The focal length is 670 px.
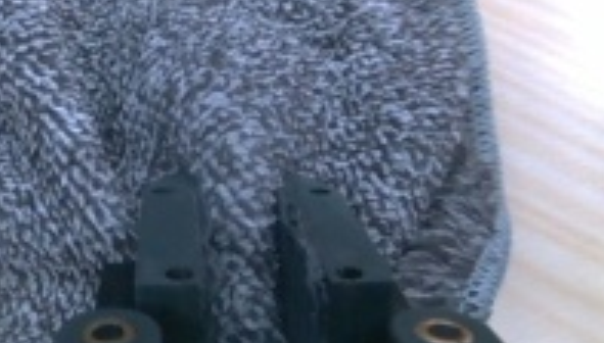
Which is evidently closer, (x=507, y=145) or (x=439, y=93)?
(x=439, y=93)

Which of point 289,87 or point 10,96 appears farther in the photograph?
point 289,87

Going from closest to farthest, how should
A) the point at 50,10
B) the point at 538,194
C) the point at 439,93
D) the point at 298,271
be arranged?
the point at 298,271
the point at 50,10
the point at 439,93
the point at 538,194

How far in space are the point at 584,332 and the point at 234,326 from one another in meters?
0.11

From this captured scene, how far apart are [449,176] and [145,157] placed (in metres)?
0.06

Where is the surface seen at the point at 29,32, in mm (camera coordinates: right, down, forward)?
(-47, -25, 110)

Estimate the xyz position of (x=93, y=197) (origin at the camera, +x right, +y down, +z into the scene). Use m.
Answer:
(-0.031, 0.004, 0.095)

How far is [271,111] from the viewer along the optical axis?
0.12 m

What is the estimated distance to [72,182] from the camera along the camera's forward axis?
3.75 inches

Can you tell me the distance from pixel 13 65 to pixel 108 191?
0.098 ft

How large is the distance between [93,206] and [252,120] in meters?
0.03

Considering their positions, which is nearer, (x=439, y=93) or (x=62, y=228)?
(x=62, y=228)

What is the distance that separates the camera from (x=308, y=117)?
0.403 ft

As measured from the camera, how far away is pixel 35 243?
0.304 feet

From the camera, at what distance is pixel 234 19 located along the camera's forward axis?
0.14 m

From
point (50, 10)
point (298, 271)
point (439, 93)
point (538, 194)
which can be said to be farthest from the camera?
point (538, 194)

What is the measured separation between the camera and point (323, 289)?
0.260 ft

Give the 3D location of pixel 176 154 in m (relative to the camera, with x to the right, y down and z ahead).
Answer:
(-0.021, -0.003, 0.107)

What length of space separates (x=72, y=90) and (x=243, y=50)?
0.123ft

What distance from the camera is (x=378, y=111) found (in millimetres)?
133

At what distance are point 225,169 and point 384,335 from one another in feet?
0.13

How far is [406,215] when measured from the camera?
0.12 metres

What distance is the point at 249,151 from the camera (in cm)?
10.8
